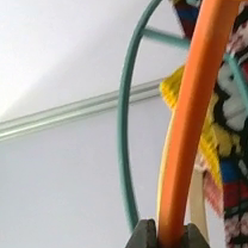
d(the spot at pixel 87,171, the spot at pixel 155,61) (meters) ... 0.280
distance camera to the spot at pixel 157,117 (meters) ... 1.040
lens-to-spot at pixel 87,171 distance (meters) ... 1.040
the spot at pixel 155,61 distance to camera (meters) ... 0.997
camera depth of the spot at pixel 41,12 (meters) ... 0.818
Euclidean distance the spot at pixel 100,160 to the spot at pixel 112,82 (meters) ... 0.171
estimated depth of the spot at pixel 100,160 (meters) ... 1.041
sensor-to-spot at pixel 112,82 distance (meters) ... 1.037
